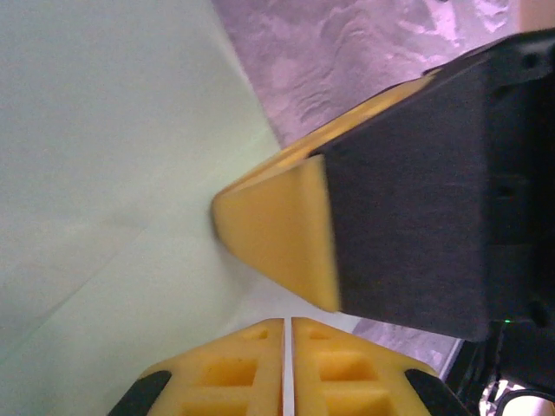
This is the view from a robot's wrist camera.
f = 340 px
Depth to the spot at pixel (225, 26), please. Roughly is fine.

The camera is 9 centimetres from the spot at pixel (225, 26).

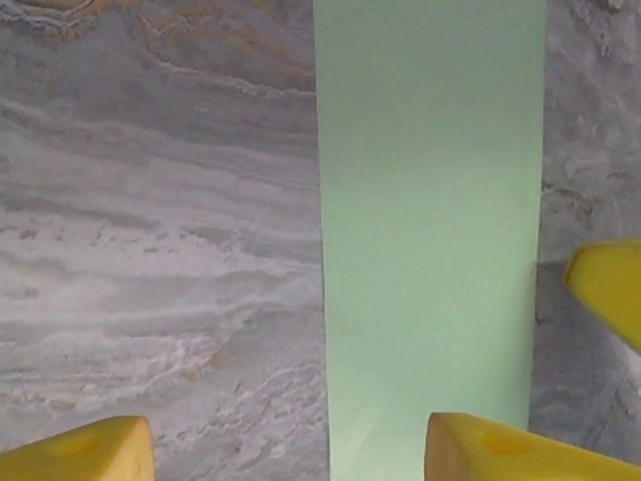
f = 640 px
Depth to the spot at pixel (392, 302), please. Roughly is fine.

The camera is 20 centimetres from the spot at pixel (392, 302).

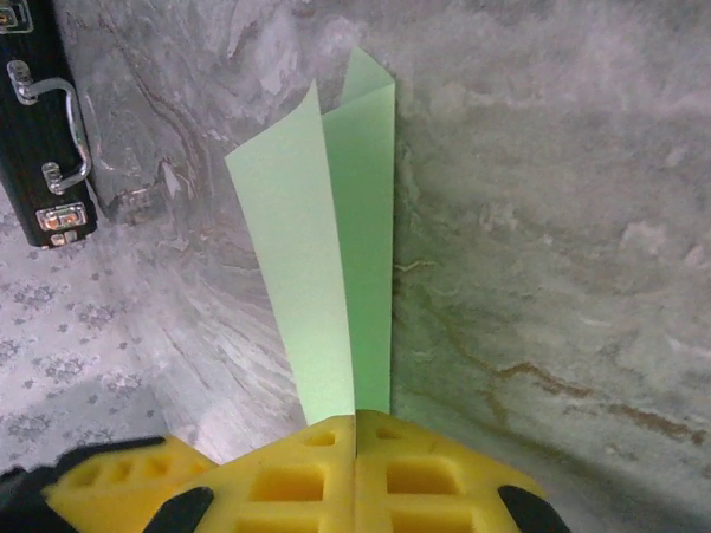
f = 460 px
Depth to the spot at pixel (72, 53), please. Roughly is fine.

The camera is 32 centimetres from the spot at pixel (72, 53).

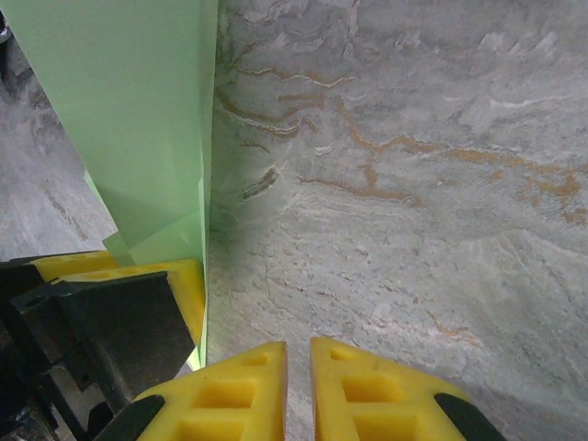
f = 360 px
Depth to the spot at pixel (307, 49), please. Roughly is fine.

The camera is 13 centimetres from the spot at pixel (307, 49).

